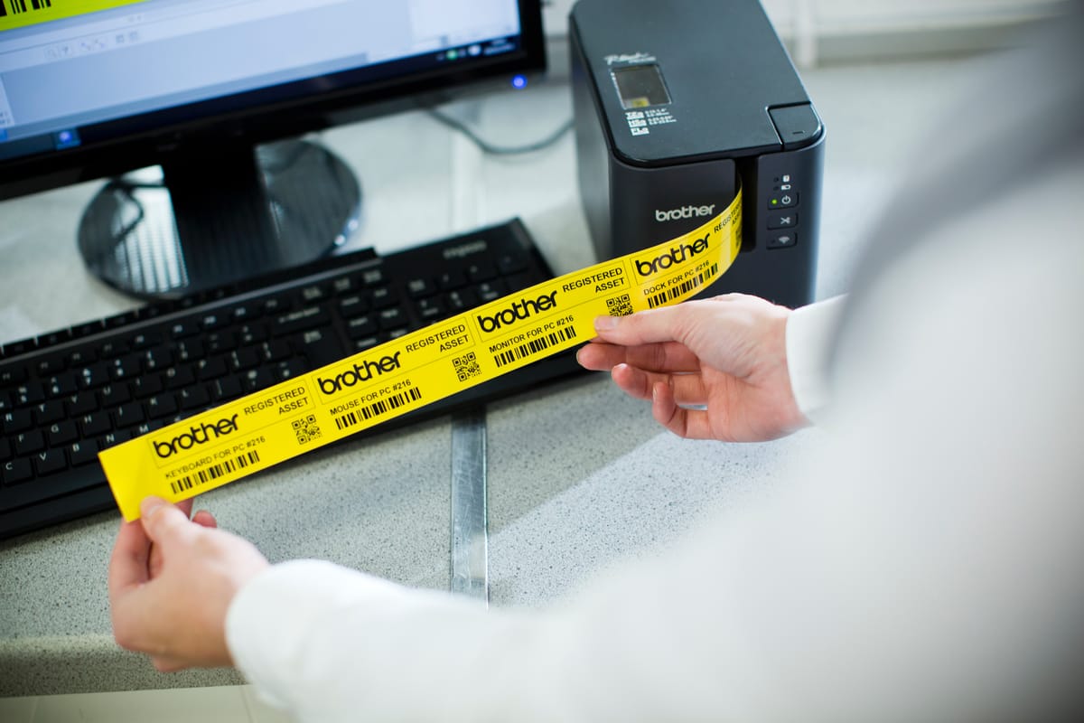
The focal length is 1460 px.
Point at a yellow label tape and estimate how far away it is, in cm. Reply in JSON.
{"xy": [415, 369], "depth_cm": 80.1}
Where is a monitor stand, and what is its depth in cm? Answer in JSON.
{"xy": [219, 218], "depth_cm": 98.5}
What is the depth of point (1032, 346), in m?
0.534
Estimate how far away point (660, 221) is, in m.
0.819
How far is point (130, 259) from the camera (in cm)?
97.4
